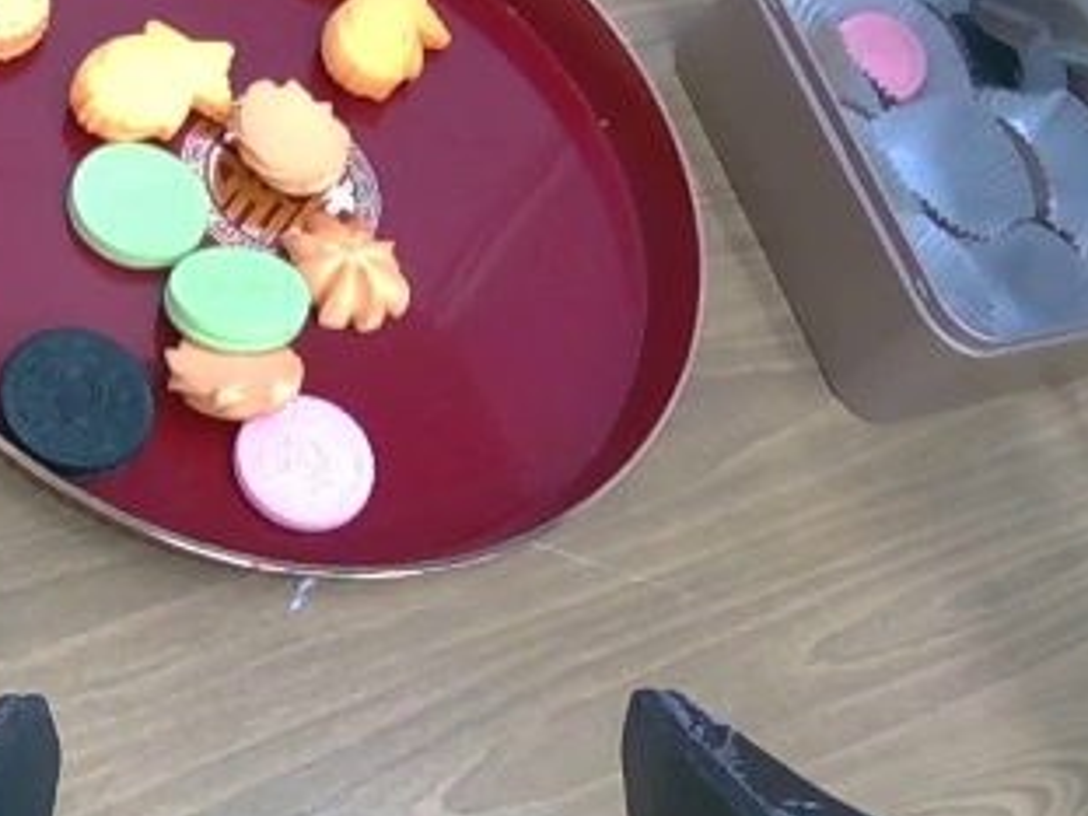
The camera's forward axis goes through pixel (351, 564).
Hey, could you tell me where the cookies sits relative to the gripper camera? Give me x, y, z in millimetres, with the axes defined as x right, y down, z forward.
[-35, -84, 422]
